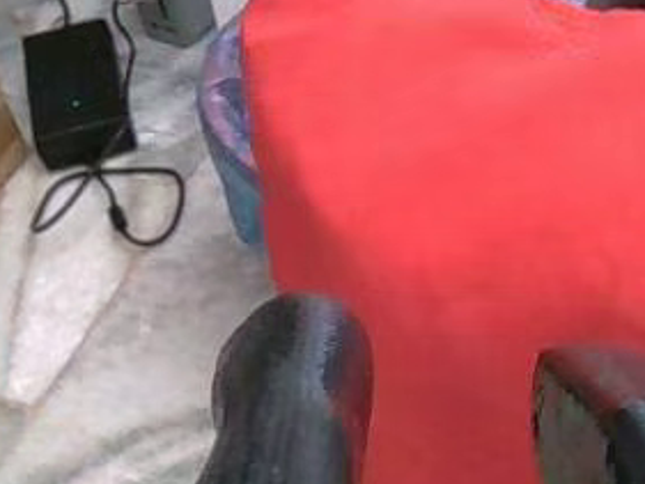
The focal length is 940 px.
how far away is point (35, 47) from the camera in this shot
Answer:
105.5 centimetres
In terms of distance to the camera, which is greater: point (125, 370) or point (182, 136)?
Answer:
point (182, 136)
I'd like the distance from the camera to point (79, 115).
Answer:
97.0 centimetres
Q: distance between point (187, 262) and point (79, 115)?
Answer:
21.1 centimetres
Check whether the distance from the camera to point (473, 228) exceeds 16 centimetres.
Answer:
yes
